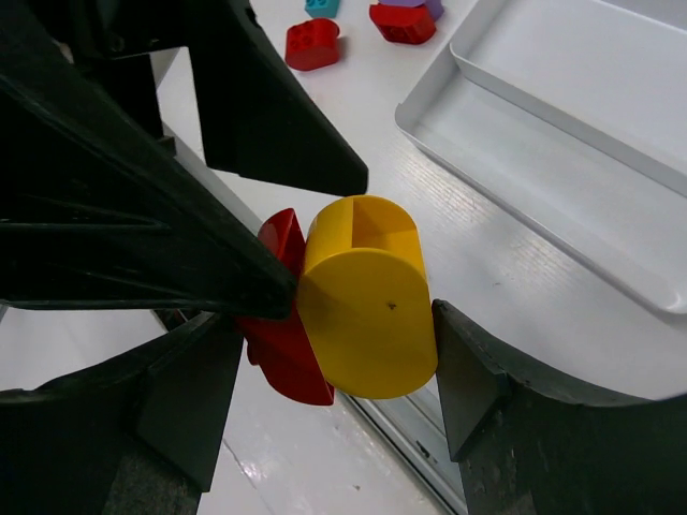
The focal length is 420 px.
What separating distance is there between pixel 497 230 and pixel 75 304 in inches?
12.50

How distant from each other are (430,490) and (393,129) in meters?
0.333

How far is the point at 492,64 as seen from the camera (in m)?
0.374

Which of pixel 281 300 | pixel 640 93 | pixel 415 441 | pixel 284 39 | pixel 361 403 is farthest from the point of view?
pixel 284 39

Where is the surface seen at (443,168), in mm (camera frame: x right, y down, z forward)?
(83, -79, 387)

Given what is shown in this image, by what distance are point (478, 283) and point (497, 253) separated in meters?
0.030

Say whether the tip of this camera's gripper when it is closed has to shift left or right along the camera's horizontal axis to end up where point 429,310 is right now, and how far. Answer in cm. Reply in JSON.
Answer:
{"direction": "right", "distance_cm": 2.8}

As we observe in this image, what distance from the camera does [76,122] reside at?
0.087 meters

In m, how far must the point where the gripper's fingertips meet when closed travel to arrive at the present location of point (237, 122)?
0.086

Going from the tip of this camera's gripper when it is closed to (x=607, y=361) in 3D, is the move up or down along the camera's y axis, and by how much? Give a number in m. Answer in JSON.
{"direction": "down", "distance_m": 0.059}

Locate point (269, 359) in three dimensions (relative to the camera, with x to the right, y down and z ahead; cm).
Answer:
(-2.7, 3.4, 13.6)

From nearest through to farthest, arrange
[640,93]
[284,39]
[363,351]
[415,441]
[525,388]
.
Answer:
[525,388] < [363,351] < [640,93] < [415,441] < [284,39]

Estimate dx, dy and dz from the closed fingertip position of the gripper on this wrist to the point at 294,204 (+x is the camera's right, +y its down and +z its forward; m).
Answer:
(-0.058, -0.074, 0.316)

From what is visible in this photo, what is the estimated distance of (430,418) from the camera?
14.55 inches

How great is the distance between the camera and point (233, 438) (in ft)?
1.517

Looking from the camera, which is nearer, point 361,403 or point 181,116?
point 361,403

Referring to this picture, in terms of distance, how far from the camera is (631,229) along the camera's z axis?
1.011 feet

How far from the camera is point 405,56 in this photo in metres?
0.422

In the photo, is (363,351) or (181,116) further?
(181,116)

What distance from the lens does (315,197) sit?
17.83 inches

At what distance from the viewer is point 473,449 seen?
9.5 cm

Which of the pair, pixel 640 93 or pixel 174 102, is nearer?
pixel 640 93

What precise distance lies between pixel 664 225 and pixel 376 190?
0.779ft

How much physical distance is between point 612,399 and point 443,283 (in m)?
0.311

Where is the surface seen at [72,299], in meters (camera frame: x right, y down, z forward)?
(-0.073, 0.012, 0.108)

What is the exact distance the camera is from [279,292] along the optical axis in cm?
10.6

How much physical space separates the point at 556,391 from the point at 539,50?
14.52 inches
